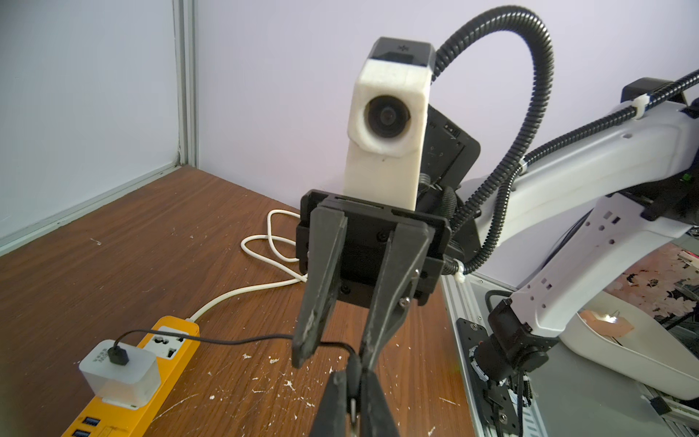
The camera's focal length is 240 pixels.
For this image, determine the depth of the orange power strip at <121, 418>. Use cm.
I'd say 23.2 cm.
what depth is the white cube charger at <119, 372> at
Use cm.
Somewhere near 21.6 cm.
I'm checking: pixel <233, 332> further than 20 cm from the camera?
Yes
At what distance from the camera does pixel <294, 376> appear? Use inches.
Its depth is about 13.3 in.
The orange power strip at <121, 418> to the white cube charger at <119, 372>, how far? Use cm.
My estimate is 5.3 cm.
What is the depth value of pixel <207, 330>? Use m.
Its depth is about 0.346 m.
